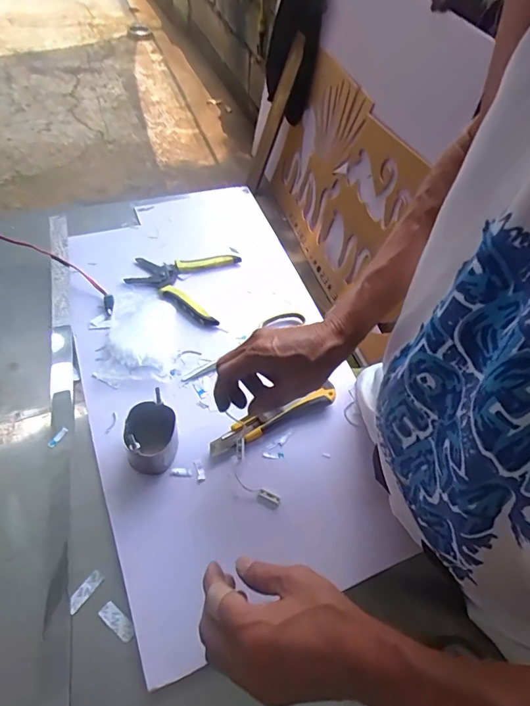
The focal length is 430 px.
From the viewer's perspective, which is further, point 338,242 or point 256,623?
point 338,242

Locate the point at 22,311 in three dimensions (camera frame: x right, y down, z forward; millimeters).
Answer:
(-399, -68, 706)

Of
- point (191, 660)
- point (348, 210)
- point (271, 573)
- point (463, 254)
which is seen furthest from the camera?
point (348, 210)

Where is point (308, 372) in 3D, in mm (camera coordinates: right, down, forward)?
(41, 18, 405)

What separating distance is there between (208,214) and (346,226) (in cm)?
99.2

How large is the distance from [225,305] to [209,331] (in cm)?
4.8

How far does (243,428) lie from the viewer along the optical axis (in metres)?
0.502

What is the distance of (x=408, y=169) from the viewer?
1336 mm

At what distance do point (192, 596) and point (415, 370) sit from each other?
30.8cm

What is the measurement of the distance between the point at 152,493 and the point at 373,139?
1.354 meters

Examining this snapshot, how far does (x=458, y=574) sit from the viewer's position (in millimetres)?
323

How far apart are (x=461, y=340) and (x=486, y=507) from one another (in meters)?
0.102

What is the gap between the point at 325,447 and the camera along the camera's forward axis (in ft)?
1.696

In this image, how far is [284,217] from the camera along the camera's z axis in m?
1.941

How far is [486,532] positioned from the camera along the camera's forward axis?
0.273 meters

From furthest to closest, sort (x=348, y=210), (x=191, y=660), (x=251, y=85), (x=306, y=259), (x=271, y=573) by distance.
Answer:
(x=251, y=85), (x=306, y=259), (x=348, y=210), (x=191, y=660), (x=271, y=573)

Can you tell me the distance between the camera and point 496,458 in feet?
0.762

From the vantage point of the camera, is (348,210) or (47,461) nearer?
(47,461)

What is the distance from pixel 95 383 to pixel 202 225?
1.136 ft

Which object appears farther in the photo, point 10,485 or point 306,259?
point 306,259

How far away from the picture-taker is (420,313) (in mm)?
343

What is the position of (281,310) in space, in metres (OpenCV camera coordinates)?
(0.024, -0.061, 0.619)

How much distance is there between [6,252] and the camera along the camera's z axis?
67.3 centimetres
